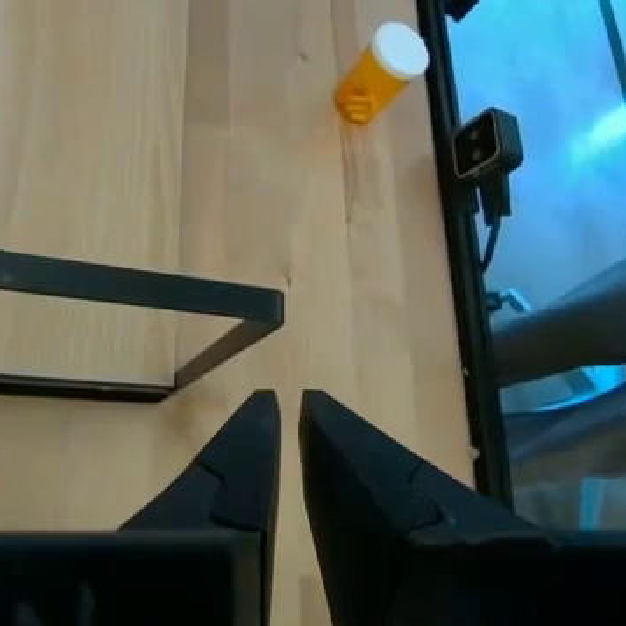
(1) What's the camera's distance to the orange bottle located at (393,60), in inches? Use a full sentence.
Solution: Relative to the camera, the orange bottle located at (393,60) sits at a depth of 15.8 in.
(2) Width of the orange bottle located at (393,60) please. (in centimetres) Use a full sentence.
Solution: For the orange bottle located at (393,60), the width is 3.6 cm.
